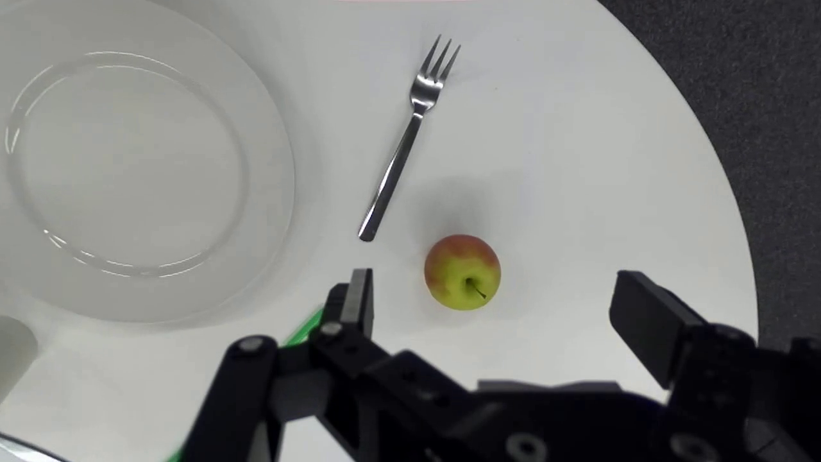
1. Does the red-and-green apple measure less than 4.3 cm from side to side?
No
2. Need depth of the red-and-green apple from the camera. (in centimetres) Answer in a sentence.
The red-and-green apple sits about 36.9 cm away.
